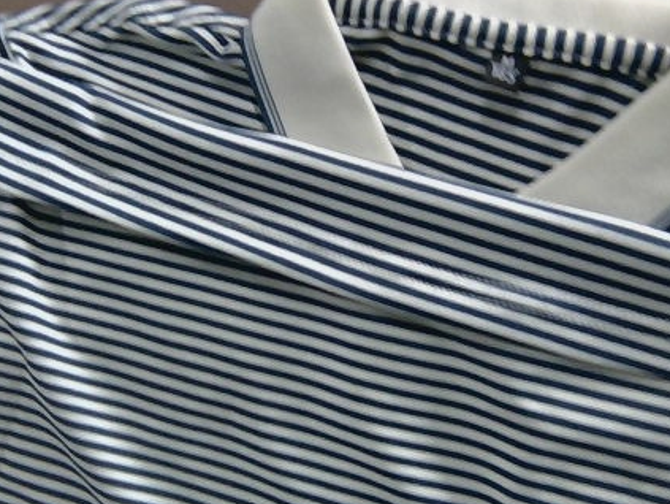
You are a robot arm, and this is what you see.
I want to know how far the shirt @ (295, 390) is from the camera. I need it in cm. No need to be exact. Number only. 29
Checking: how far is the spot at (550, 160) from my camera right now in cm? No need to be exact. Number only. 28
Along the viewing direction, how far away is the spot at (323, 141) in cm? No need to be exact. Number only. 29
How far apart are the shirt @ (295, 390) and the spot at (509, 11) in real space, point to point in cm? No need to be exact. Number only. 16
